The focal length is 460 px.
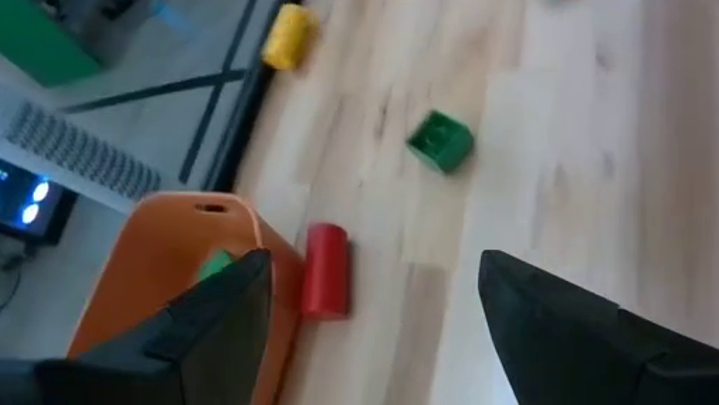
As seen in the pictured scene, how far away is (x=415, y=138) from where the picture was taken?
321 millimetres

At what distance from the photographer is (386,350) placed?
287 millimetres

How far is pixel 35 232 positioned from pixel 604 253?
2726mm

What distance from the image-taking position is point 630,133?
27.1 cm

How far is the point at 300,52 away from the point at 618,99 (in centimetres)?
29.7

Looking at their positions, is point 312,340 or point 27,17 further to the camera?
point 27,17

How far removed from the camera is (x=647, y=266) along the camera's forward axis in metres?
0.239

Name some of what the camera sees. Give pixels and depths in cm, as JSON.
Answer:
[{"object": "green block", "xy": [440, 141], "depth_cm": 31.0}, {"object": "red block", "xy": [324, 270], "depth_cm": 30.5}]

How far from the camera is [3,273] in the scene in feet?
8.151

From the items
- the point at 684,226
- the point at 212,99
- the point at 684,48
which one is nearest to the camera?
the point at 684,226

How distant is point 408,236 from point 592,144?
127 millimetres

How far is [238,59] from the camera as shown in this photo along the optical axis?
7.201 feet

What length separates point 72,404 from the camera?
37 mm

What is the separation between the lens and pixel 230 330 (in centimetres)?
7.4

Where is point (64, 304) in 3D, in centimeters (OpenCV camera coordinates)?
(-139.5, 47.9, 208.7)

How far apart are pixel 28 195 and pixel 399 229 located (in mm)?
2721

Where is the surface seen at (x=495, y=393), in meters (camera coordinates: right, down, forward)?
(0.072, 0.102, 0.248)

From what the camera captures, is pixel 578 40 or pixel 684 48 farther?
pixel 578 40
